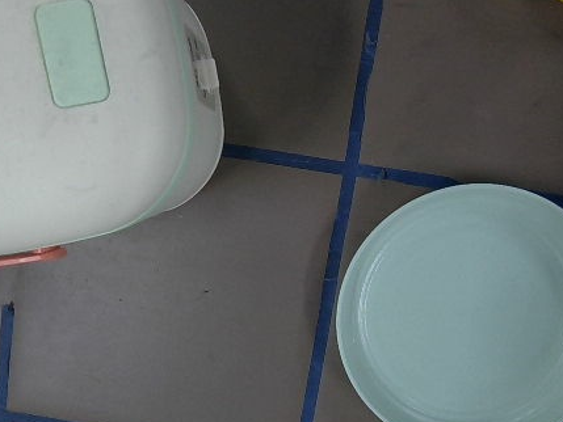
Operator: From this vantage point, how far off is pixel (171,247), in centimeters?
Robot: Looks like 47.4 cm.
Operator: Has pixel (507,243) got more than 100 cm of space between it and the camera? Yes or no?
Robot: No
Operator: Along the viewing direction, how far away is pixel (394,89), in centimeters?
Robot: The camera is 44.9 cm from pixel (394,89).
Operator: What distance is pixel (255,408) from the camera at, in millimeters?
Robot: Somewhere near 479 mm.
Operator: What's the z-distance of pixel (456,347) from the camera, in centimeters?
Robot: Roughly 45.4 cm.
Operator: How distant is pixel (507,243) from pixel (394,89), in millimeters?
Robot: 139 mm or so.
